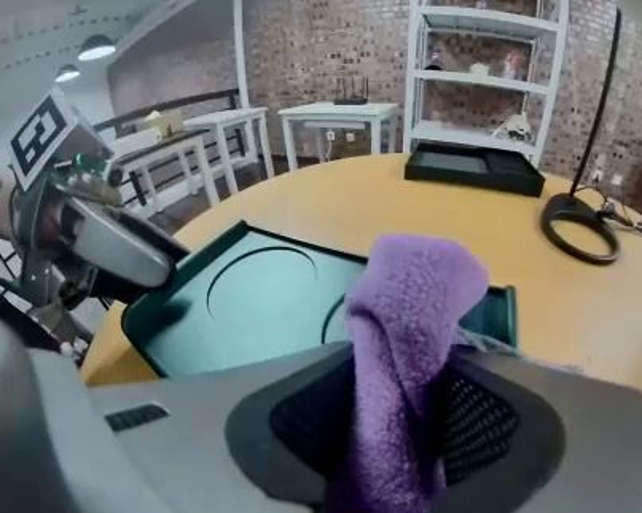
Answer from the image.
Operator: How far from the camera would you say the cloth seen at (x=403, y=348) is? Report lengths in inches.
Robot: 3.2 in
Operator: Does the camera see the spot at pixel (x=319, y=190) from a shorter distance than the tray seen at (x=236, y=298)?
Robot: No
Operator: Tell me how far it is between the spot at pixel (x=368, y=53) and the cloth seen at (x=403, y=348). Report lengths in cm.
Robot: 262.6 cm
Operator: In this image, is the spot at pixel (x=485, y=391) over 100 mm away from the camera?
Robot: No
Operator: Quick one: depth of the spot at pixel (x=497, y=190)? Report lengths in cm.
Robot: 39.1 cm
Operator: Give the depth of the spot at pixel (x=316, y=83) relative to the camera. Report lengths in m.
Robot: 2.277 m
